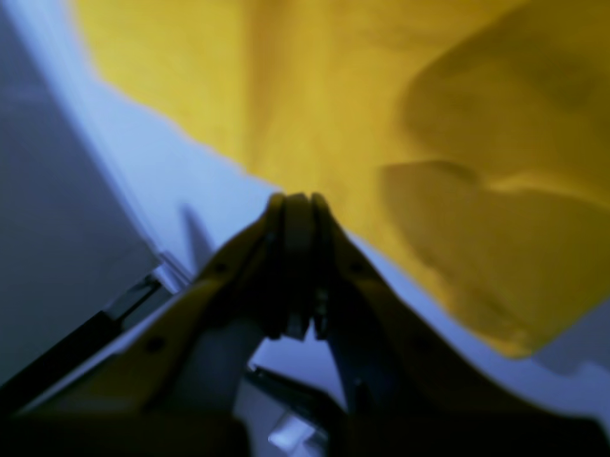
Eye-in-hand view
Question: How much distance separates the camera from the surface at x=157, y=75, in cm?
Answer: 23.5 cm

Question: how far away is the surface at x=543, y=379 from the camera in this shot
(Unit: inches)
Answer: 6.3 in

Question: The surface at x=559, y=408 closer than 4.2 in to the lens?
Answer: no

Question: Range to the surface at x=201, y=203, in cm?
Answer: 36.4 cm

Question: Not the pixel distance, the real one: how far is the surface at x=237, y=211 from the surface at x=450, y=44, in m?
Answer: 0.234 m

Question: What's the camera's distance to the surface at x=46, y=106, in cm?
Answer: 51.6 cm

